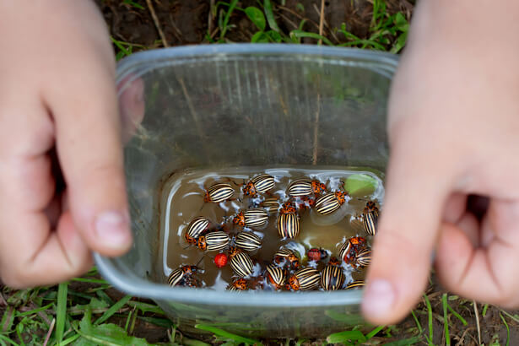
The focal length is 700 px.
Not the length, the width: how wide is the green grass blade located at (61,310) (cm)? Tell me briefly.
0.5 cm, roughly.
How far off is the green grass blade located at (61,310) from whoever took this picture (cm)? Tell me briefly.
Close to 34.4 cm.
Measure the width of the plastic container rim located at (233,296) from the image. I need it in cm. Tell me briefly.
Roughly 11.6 cm.
